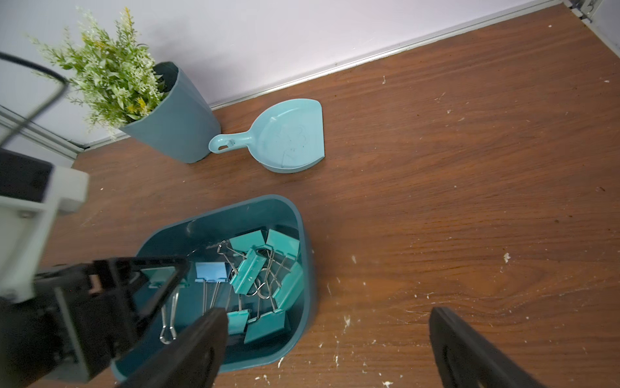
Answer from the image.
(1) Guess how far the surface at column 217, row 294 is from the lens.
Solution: Somewhere near 317 mm.
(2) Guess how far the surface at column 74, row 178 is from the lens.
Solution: Somewhere near 175 mm.
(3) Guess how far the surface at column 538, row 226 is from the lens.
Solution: Somewhere near 239 mm.
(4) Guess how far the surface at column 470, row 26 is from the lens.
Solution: Somewhere near 398 mm.
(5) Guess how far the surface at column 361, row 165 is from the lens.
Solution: Somewhere near 340 mm.
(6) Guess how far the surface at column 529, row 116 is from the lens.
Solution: Somewhere near 297 mm.
